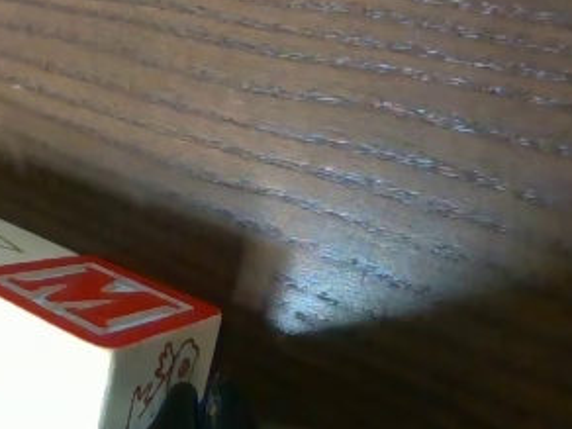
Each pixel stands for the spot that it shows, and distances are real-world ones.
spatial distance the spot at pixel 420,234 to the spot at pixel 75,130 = 6 cm
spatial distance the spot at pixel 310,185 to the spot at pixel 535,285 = 3 cm
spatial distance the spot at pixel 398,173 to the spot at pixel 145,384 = 4 cm
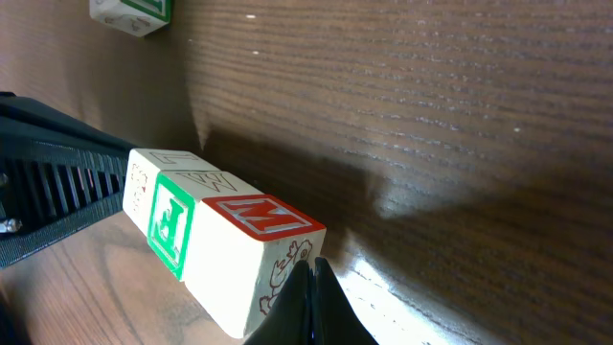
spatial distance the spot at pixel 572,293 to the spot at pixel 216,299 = 10 cm
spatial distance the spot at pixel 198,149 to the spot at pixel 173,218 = 6 cm
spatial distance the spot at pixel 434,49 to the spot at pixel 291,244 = 8 cm
